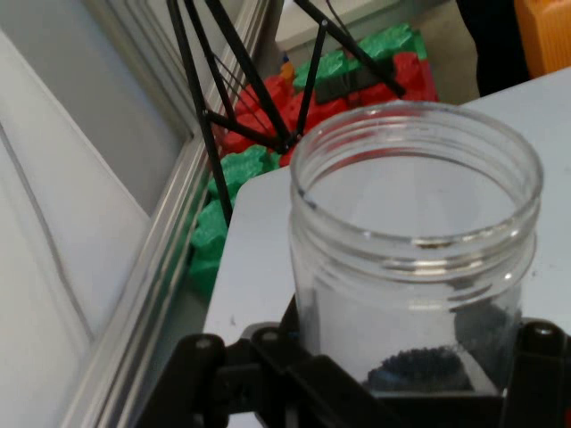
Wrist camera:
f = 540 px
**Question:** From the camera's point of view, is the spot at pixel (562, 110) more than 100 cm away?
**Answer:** No.

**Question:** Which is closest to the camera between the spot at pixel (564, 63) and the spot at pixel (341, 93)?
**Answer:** spot at pixel (564, 63)

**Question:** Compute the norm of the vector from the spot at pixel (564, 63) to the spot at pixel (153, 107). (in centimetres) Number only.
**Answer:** 70.2

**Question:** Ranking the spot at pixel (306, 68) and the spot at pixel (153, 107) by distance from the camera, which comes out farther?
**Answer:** spot at pixel (306, 68)

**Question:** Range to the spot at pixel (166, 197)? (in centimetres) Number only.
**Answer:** 93.6

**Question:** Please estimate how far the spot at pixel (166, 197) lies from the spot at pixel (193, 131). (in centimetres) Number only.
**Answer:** 22.7

